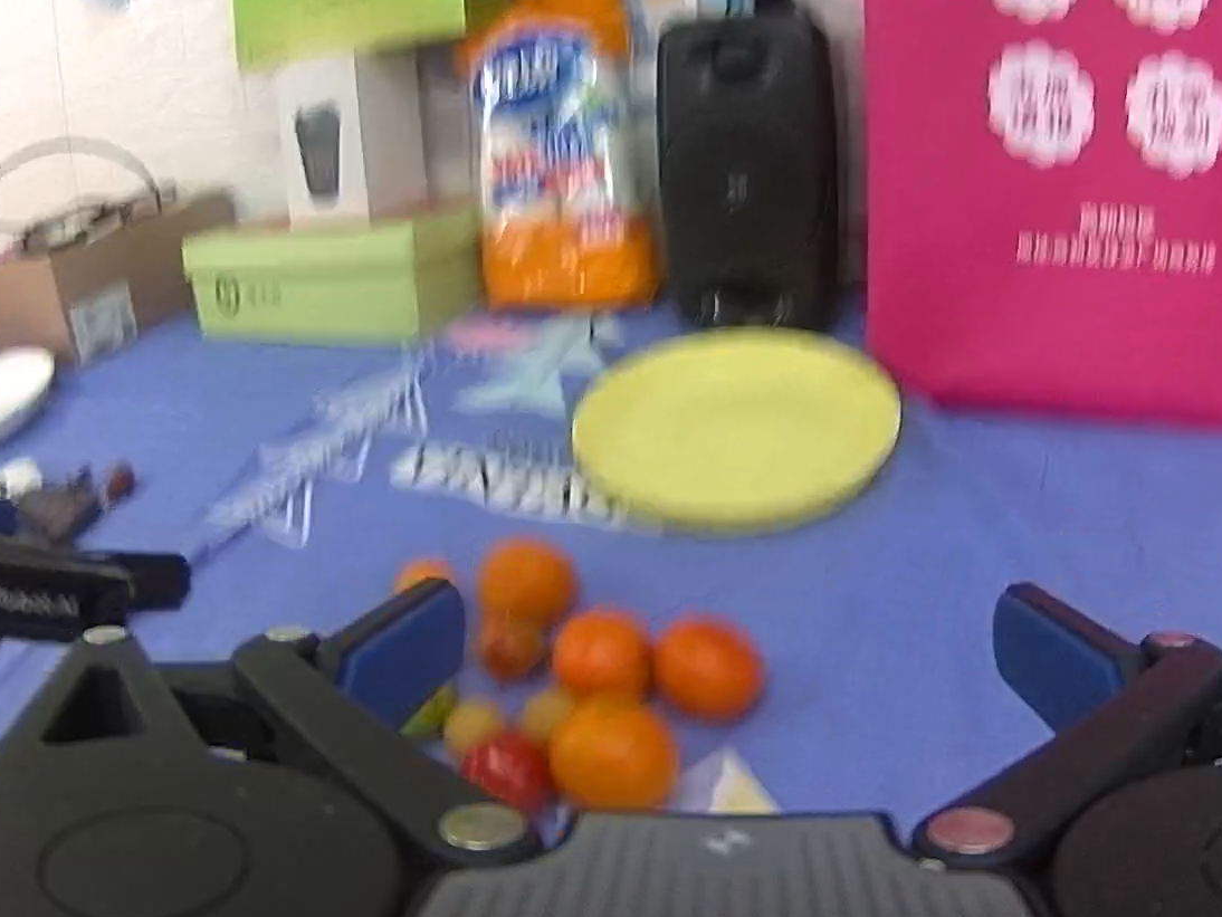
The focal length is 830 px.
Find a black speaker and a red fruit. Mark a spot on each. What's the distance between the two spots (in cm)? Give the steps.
Black speaker: pixel (747, 172), depth ~ 55.7 cm
Red fruit: pixel (507, 770), depth ~ 24.5 cm
Difference in the image plane ~ 28.5 cm
Depth difference = 55.7 - 24.5 = 31.2 cm
Straight-line distance = sqrt(difference in the image plane**2 + depth difference**2) = sqrt(28.5**2 + 31.2**2) = 42.3 cm
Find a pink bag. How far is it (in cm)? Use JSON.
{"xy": [1086, 150], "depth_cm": 46.1}
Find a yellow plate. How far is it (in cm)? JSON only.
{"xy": [740, 429], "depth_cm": 49.2}
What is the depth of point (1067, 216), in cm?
46.3
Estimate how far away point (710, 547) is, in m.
0.40
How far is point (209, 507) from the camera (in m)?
0.43
